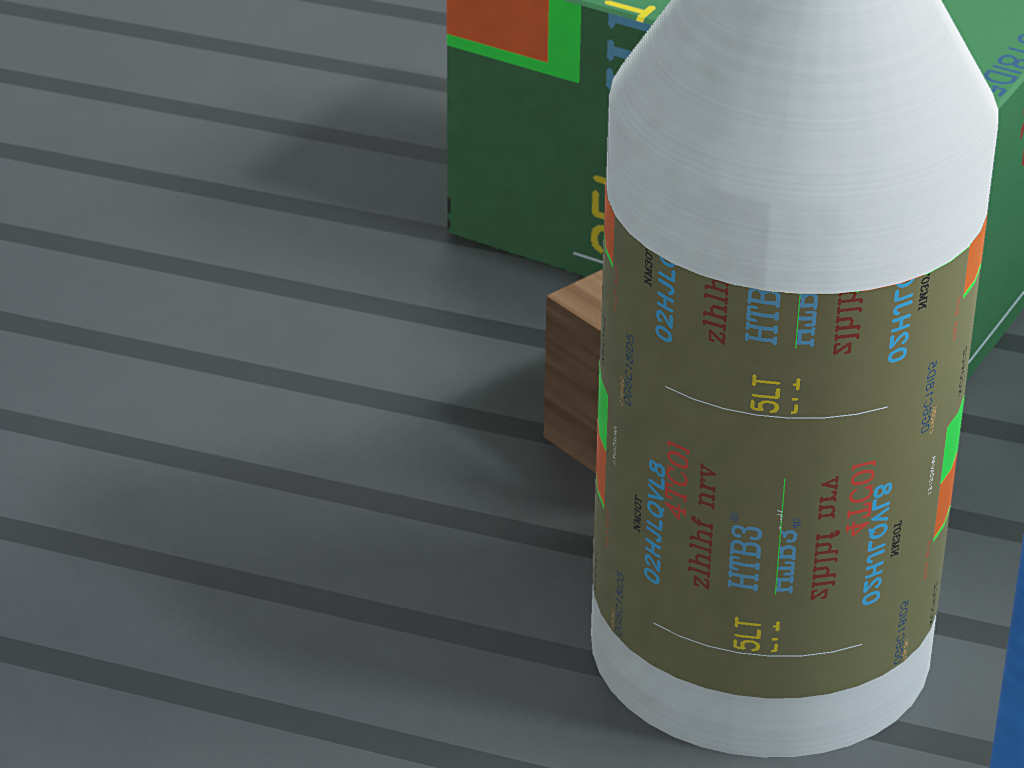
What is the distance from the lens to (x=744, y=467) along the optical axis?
49.5 cm

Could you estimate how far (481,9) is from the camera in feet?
2.107

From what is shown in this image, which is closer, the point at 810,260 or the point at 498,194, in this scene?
the point at 810,260

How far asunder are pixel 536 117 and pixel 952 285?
18.5cm

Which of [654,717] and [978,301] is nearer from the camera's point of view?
[654,717]

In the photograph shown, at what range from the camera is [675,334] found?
0.487 m

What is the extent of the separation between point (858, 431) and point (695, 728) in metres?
0.076

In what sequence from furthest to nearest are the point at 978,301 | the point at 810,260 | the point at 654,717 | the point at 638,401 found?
the point at 978,301, the point at 654,717, the point at 638,401, the point at 810,260

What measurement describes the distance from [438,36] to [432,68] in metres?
0.018

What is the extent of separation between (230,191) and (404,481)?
0.418 ft

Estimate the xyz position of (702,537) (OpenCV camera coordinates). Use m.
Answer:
(0.034, 0.028, 0.507)

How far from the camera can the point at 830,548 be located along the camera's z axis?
0.505 m

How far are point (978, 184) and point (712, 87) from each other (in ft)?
0.165

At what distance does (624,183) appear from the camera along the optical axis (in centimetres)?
48.4

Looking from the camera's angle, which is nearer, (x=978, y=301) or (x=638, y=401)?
(x=638, y=401)

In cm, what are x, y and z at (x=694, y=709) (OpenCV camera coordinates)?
(3.5, 6.2, 53.1)

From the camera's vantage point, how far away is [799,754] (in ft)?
1.749

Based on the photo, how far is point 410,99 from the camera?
29.02 inches

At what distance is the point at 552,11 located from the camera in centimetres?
63.2

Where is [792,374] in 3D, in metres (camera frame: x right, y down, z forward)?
(0.048, -0.002, 0.481)

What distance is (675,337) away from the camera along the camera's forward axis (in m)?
0.487

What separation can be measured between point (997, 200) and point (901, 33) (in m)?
0.154

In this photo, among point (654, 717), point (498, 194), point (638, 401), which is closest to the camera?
point (638, 401)
